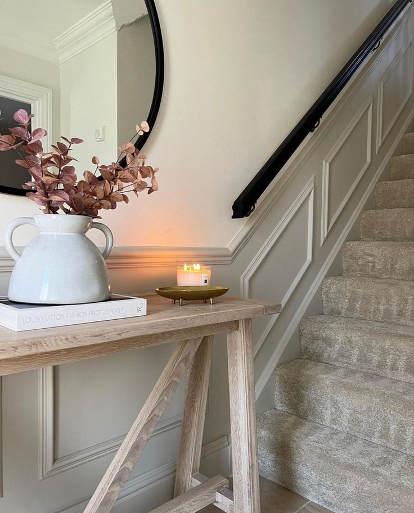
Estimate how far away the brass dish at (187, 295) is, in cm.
110.3
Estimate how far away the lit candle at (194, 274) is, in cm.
119.9
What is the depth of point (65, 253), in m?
0.859
